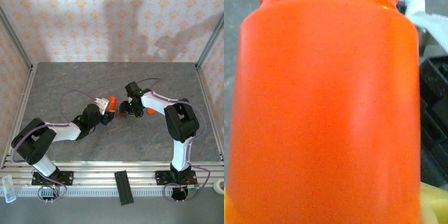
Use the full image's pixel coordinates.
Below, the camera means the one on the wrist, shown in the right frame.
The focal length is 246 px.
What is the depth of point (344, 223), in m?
0.050
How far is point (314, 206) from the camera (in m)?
0.050
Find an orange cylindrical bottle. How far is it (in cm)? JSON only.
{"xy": [321, 107], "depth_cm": 5.1}
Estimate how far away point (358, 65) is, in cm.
5.2
